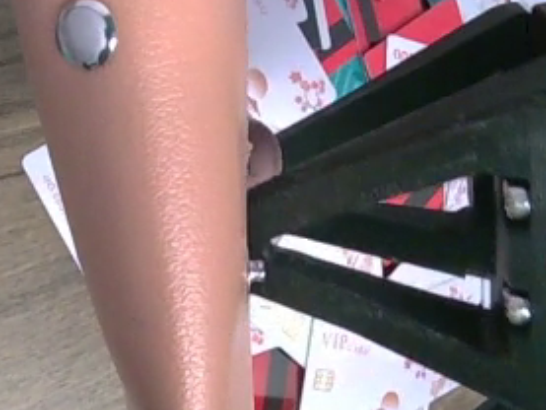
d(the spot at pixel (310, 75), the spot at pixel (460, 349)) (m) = 0.202
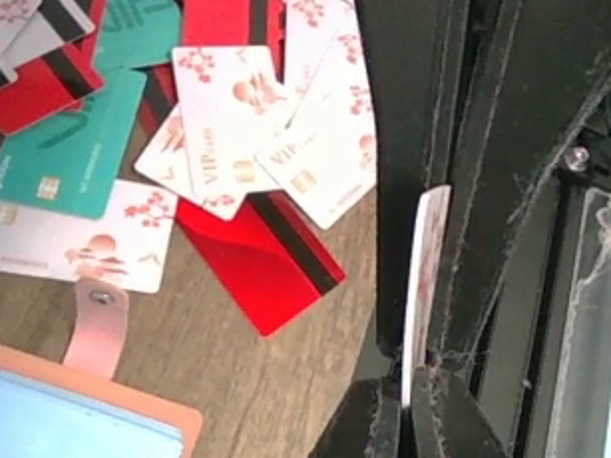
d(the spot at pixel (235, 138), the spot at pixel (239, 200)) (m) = 0.034
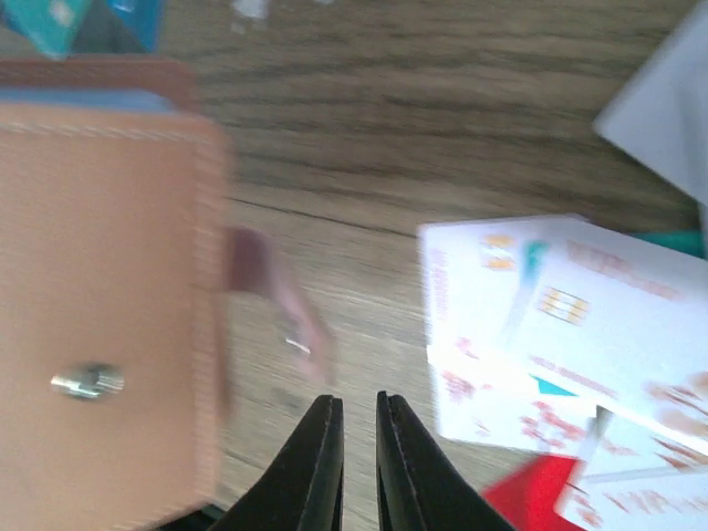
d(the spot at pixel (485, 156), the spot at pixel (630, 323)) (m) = 0.069
